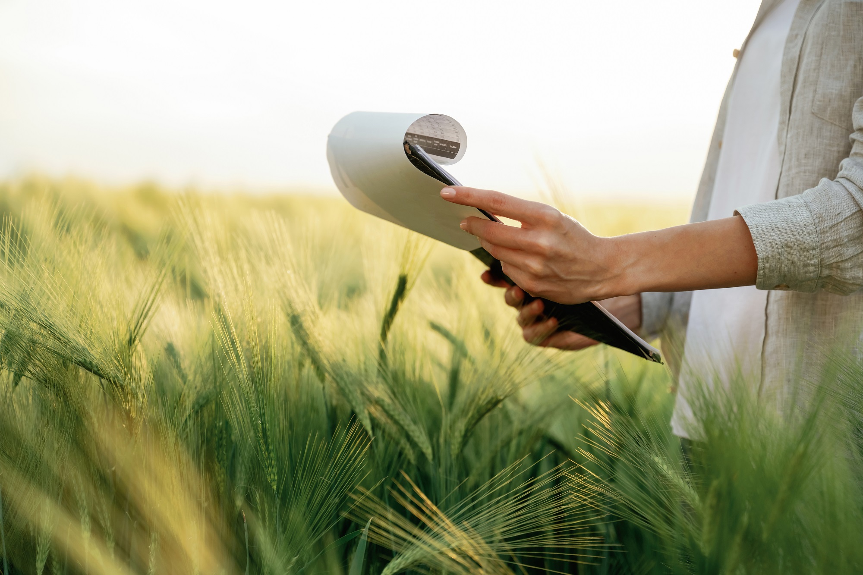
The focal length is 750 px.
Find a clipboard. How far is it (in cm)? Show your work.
Location: (415, 200)
Opposite edges: (340, 120), (661, 361)
Size in the image = √((661 − 340)² + (361 − 120)²) = 401 px
Actual size ≈ 35.0 cm
Depth = focal length × actual size / size in the image = 750 × 35.0 / 401 = 65.5 cm
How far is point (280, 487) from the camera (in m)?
0.615
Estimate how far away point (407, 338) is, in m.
0.892
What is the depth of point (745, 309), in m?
0.781
